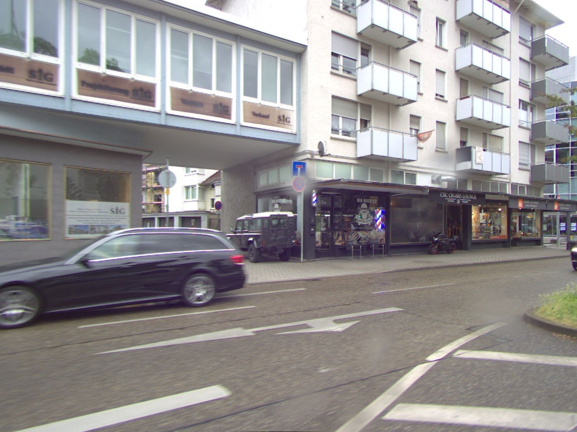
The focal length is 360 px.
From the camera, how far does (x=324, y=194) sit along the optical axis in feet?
54.9

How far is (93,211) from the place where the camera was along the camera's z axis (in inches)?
489

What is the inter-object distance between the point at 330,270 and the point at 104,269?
24.3ft

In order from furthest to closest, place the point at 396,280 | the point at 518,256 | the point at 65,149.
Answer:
1. the point at 518,256
2. the point at 65,149
3. the point at 396,280

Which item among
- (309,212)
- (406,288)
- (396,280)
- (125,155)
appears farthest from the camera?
(309,212)

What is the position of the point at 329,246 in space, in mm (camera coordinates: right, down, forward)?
(1920, 1371, 16755)

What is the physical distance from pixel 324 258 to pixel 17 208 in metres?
11.1

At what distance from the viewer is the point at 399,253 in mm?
17287

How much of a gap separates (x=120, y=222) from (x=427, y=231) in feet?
51.2

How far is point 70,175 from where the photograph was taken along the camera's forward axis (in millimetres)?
18164

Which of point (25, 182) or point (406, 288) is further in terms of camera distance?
point (25, 182)

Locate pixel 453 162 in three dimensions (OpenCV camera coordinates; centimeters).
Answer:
(953, -296, 2069)

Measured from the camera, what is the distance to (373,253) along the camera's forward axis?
1720cm

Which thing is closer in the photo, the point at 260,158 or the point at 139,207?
the point at 139,207

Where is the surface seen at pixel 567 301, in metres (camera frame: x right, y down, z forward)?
(4.30, 1.26, 5.56)

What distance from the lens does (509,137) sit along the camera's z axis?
79.9 ft

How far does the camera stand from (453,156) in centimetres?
2072

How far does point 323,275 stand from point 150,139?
995cm

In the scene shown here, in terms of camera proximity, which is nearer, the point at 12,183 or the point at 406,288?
the point at 406,288

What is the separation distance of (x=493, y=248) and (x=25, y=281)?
74.0 ft

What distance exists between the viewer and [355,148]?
650 inches

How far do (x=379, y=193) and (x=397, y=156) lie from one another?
1.93 m

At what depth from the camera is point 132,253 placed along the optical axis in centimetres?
609
